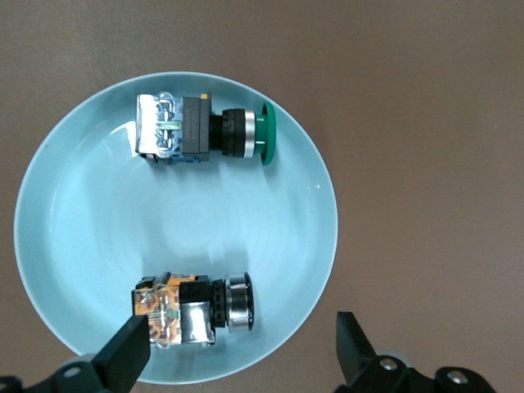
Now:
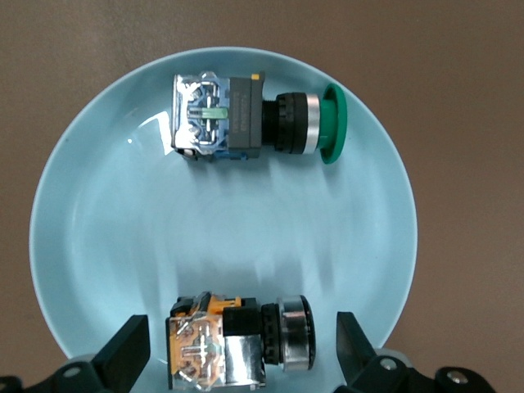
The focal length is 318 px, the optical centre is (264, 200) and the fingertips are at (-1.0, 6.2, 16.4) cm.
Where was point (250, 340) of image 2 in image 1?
[202, 306]
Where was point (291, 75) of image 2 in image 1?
[234, 94]
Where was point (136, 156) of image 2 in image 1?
[106, 160]
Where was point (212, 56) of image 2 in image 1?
[169, 79]
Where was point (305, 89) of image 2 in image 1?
[246, 105]
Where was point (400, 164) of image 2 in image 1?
[323, 166]
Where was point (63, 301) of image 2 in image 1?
[44, 282]
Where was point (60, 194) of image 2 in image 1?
[40, 191]
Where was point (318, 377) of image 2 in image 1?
[261, 341]
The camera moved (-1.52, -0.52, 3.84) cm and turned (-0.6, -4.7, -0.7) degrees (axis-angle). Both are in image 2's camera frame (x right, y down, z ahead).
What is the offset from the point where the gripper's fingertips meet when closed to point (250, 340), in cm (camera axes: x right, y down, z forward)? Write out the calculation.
In image 1: (202, 306)
Lens distortion: small
Without the rotation = (202, 306) rotated by (0.6, 4.7, 0.7) degrees = (228, 300)
Disparity in y = 300 - 340 = -40 px
Pixels from centre = 300 - 200 = 100 px
Depth = (focal length × move down - pixels from centre × move ahead) / disparity = (318 × (-0.52) - 100 × 3.84) / (-40) = (-165.36 - 384) / (-40) = -549.36 / (-40) = 13.7 cm
Right of the camera = (x - centre x) × depth / focal length = (250 - 264) × 13.7 / 318 = -0.6 cm
Down from the camera = (y - centre y) × depth / focal length = (340 - 200) × 13.7 / 318 = 6.0 cm
From the fingertips = (right, down, depth) - fingertips = (-0.6, 6.0, 13.7) - (-1.0, 6.2, 16.4) = (0.4, -0.2, -2.7) cm
Between the fingers? maybe
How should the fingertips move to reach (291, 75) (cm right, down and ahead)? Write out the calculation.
In image 1: (234, 94)
Lens distortion: small
Without the rotation = (234, 94) rotated by (0.6, 4.7, 0.7) degrees = (261, 91)
Disparity in x = 261 - 291 = -30 px
Pixels from centre = 261 - 264 = -3 px
Depth = (focal length × move right - pixels from centre × move ahead) / disparity = (318 × (-1.52) - (-3) × 3.84) / (-30) = (-483.36 - (-11.52)) / (-30) = -471.84 / (-30) = 15.7 cm
Right of the camera = (x - centre x) × depth / focal length = (291 - 264) × 15.7 / 318 = 1.3 cm
Down from the camera = (y - centre y) × depth / focal length = (75 - 200) × 15.7 / 318 = -6.2 cm
From the fingertips = (right, down, depth) - fingertips = (1.3, -6.2, 15.7) - (-1.0, 6.2, 16.4) = (2.3, -12.4, -0.7) cm
Between the fingers? no
